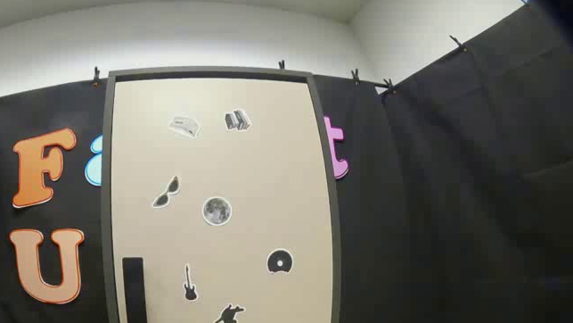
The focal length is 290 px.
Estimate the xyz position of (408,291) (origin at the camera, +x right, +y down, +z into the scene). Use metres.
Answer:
(0.623, 0.631, 1.170)

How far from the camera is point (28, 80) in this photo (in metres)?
1.006

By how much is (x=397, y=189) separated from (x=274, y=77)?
102.6 cm

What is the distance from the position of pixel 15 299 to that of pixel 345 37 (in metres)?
2.545

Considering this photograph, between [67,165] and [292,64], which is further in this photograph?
[292,64]

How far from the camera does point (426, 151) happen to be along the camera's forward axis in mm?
1219

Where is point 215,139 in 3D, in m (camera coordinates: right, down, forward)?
(-0.105, -0.039, 0.431)

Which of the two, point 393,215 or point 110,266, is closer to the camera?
point 110,266

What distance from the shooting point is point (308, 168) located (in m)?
0.466

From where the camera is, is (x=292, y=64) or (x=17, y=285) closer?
(x=17, y=285)

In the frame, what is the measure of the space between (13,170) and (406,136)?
164.8 cm

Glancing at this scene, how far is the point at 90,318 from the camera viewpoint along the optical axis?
2.044 feet

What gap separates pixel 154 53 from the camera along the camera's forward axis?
1.329 m

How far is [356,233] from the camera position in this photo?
1.180m

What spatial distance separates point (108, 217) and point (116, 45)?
1387 mm

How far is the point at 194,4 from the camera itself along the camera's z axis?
159.8cm

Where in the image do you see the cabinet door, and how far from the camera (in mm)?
(221,257), 378 mm

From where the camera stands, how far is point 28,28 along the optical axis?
1.106 m
